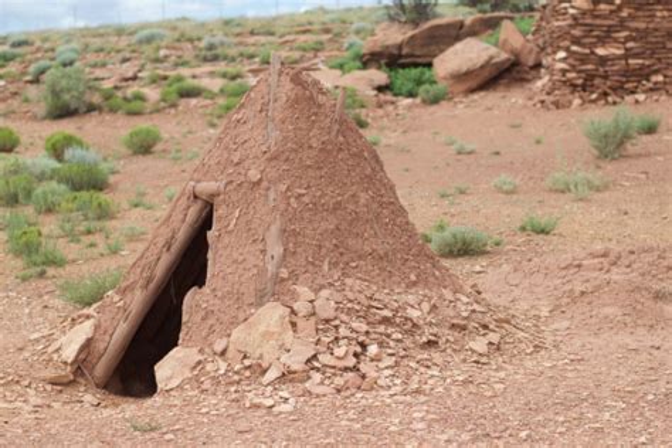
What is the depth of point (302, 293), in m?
5.395
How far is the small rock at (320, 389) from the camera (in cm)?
494.5
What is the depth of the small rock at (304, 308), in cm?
531.6
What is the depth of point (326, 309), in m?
5.324
